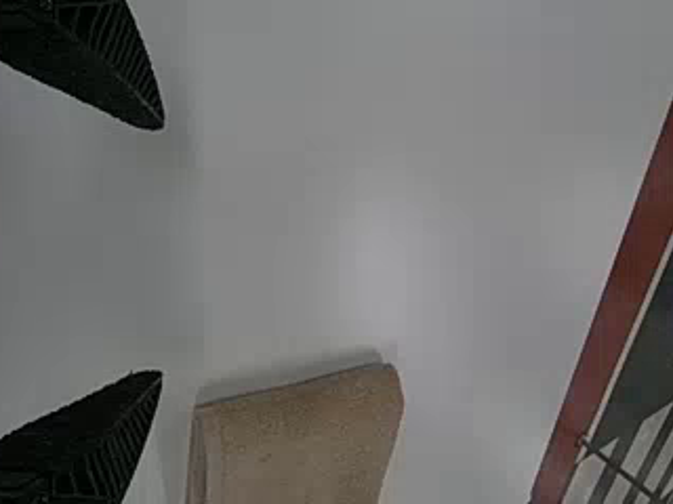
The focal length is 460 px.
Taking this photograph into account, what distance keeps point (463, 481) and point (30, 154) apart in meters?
0.570

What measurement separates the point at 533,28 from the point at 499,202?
132 mm

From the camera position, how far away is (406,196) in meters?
0.321

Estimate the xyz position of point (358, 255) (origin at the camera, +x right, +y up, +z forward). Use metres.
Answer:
(0.016, -0.002, 0.321)

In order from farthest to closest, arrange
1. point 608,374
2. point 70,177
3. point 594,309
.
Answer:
point 608,374 → point 594,309 → point 70,177

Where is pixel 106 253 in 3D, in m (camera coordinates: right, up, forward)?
(-0.117, -0.001, 0.233)

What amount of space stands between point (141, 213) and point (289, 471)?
0.210 m

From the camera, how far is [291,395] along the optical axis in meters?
0.320

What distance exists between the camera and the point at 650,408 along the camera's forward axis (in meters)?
3.740

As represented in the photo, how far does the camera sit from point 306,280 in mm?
306

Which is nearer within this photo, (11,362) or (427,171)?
(11,362)

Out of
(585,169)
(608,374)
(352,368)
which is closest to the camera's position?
(352,368)

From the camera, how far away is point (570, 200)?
0.430 metres

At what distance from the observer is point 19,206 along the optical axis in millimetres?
205

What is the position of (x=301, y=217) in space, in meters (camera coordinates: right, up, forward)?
(-0.021, 0.022, 0.284)

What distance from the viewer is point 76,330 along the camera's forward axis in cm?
24.1

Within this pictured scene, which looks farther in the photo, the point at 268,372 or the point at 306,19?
the point at 268,372

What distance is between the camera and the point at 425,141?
31.0cm

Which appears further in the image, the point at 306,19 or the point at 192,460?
the point at 192,460

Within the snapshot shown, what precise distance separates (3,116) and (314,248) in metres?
0.173

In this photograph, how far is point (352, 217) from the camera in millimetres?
304

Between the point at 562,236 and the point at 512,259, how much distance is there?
7.3 centimetres

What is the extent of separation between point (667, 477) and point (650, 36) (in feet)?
20.874
